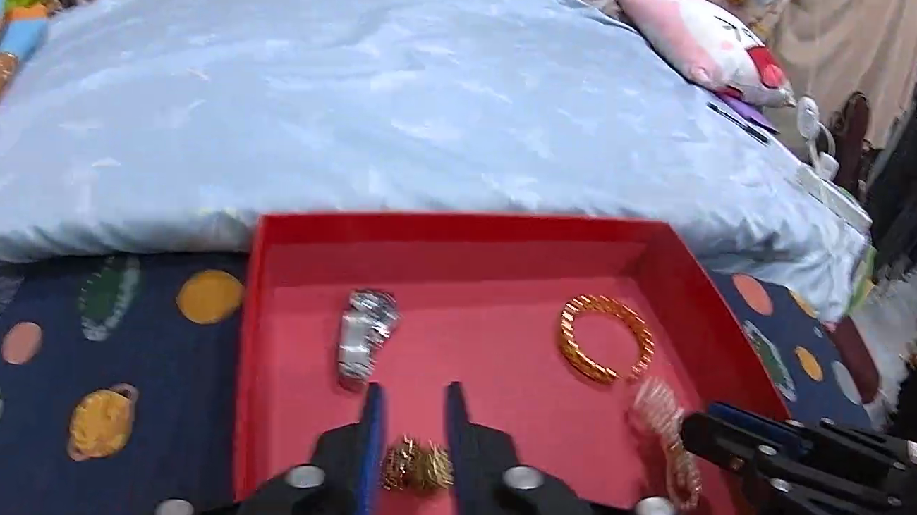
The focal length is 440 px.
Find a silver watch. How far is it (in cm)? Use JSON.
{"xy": [365, 335], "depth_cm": 19.4}
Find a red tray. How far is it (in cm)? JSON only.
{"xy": [682, 276], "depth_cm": 22.8}
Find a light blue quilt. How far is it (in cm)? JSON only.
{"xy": [358, 85], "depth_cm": 32.2}
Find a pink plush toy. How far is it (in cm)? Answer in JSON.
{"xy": [711, 46], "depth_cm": 62.8}
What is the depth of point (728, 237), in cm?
30.7
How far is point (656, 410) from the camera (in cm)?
19.2
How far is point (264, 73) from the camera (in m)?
0.32
